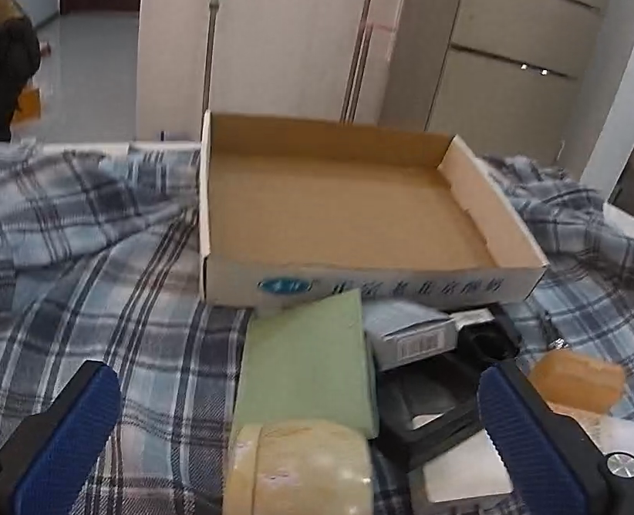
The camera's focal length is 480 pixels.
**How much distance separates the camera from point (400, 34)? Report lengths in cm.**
about 158.4 centimetres

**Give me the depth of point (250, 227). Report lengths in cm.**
about 34.6 centimetres

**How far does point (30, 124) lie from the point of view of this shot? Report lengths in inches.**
about 73.7 inches

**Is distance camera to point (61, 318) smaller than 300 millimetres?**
yes

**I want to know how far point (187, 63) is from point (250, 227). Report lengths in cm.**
about 147.9 centimetres

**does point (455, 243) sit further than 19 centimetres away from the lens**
yes

